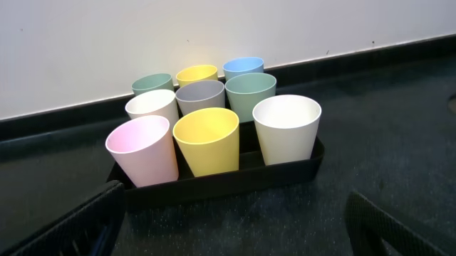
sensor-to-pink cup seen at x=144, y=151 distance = 245 millimetres.
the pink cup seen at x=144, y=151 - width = 66 millimetres.
